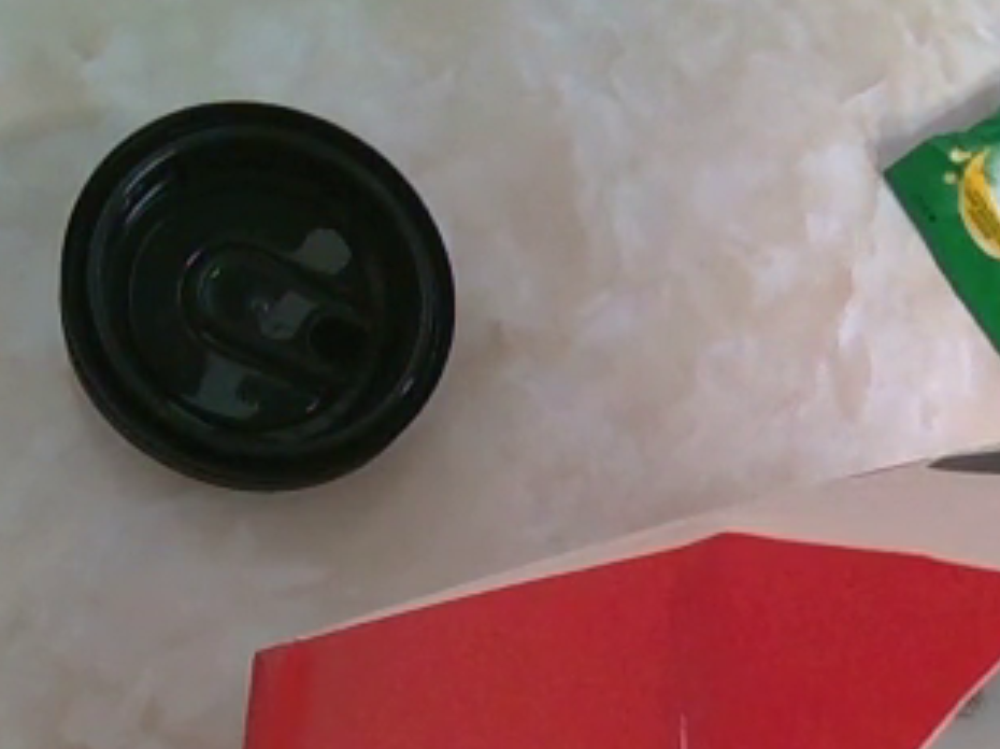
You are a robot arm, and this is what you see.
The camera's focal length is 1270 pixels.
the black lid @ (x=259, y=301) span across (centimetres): 9
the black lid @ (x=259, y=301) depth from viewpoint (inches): 12
